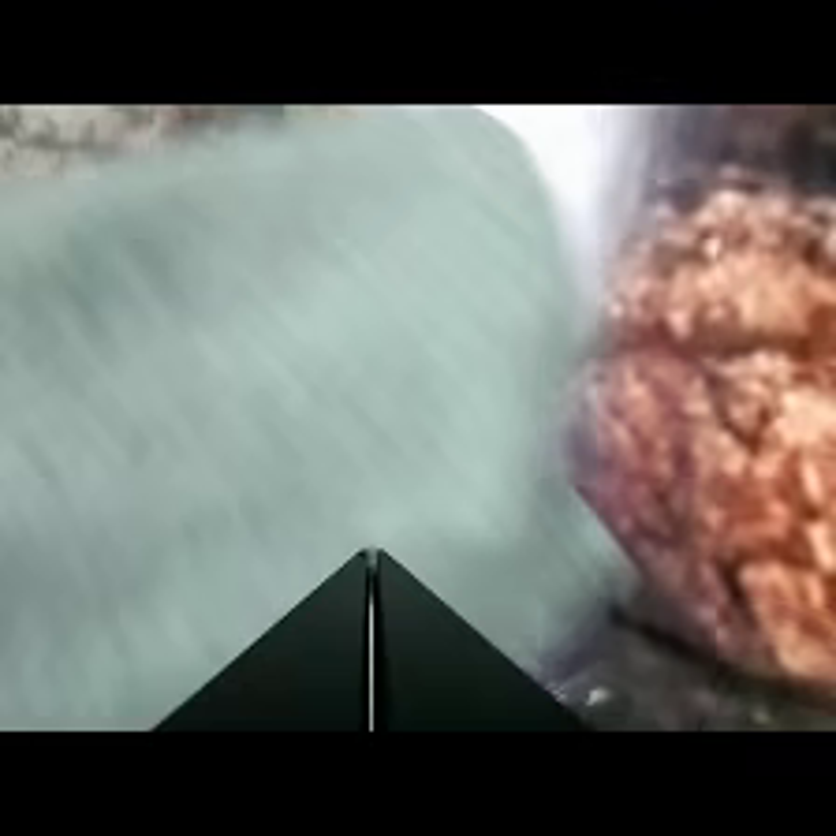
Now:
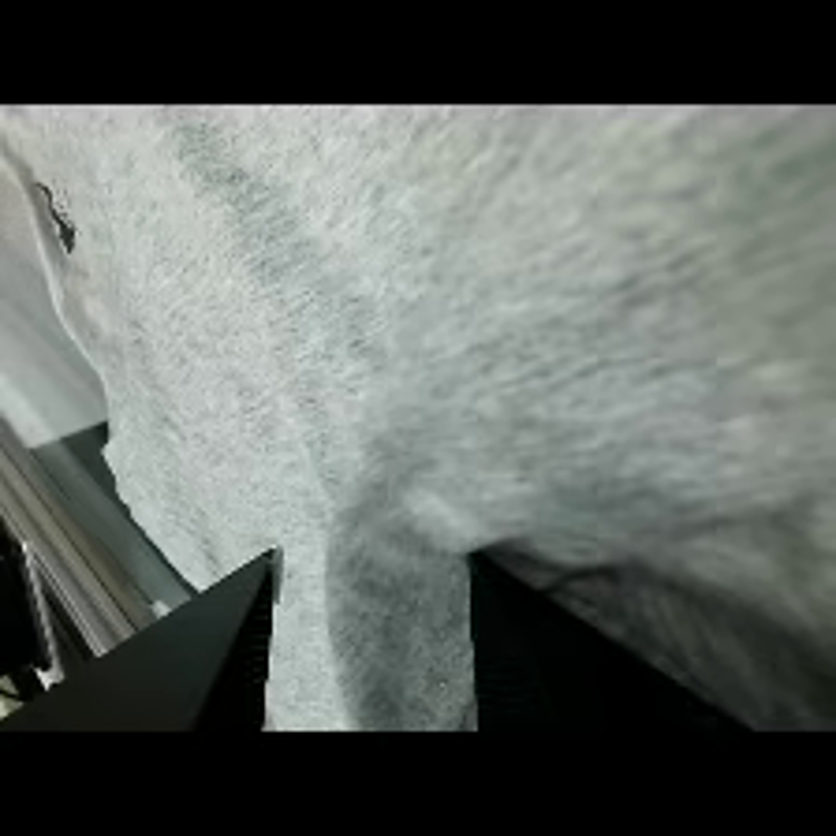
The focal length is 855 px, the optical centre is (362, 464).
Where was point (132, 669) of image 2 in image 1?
on the gripper
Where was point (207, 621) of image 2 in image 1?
on the gripper
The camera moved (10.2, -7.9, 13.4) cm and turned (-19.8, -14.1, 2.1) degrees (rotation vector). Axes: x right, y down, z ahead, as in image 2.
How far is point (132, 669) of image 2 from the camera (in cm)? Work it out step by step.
Match in image 1: it moves with the camera, so can't triangulate
Depth by eye ≈ 14.2 cm
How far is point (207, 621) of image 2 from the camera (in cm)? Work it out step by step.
Match in image 1: it moves with the camera, so can't triangulate
Depth by eye ≈ 16.1 cm
